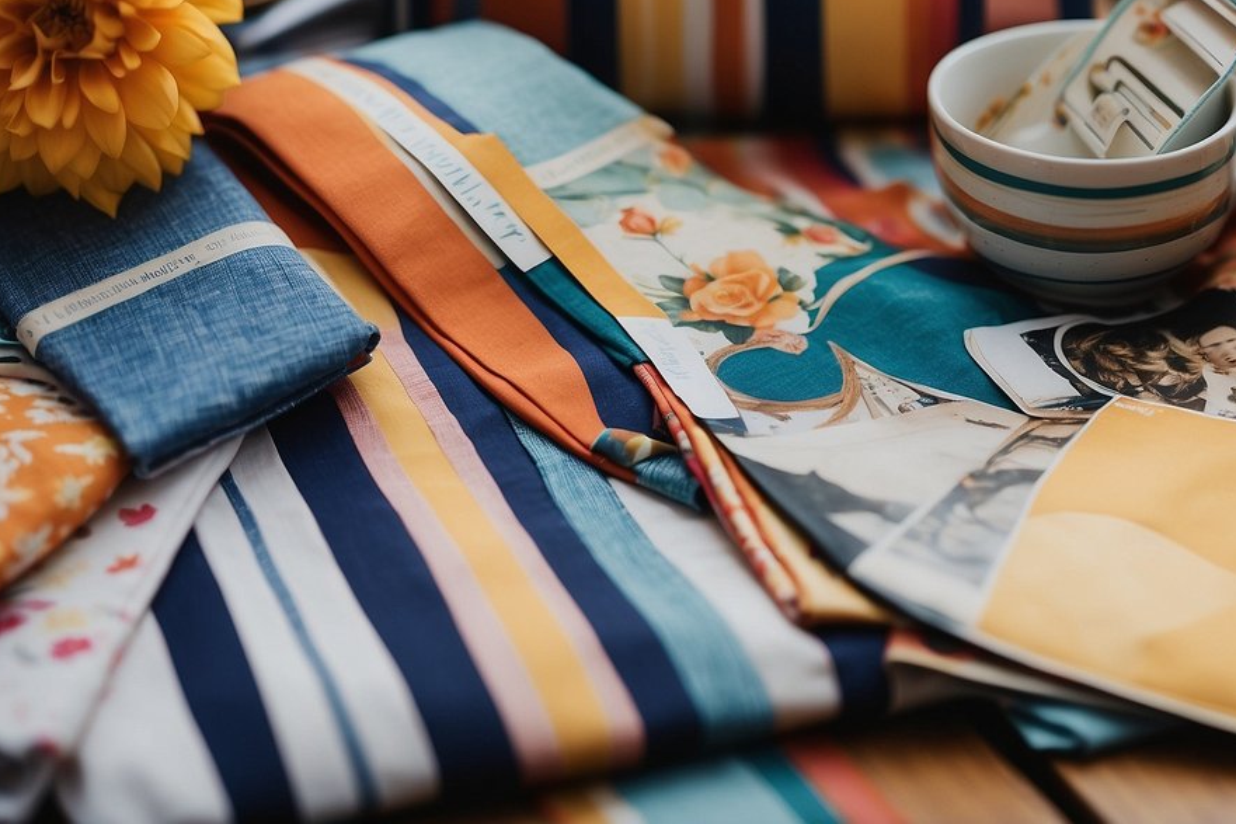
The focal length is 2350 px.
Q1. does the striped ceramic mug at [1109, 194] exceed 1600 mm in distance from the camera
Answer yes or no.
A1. No.

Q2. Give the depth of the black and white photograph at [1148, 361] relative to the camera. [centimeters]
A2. 67.4 cm.

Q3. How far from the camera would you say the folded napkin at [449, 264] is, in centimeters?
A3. 69.5 cm.

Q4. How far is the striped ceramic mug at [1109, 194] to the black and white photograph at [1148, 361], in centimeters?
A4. 4.9 cm.

